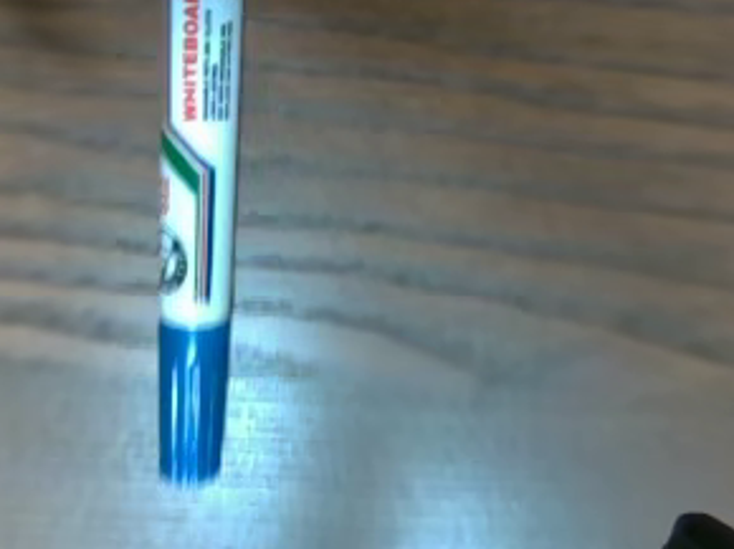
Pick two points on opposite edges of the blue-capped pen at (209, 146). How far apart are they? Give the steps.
Actual size ≈ 1.4 cm
Endpoints: (163, 146), (236, 146)
Size in pixels = 236 - 163 = 73 px
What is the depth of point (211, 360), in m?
0.173
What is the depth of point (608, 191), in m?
0.175
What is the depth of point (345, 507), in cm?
20.0
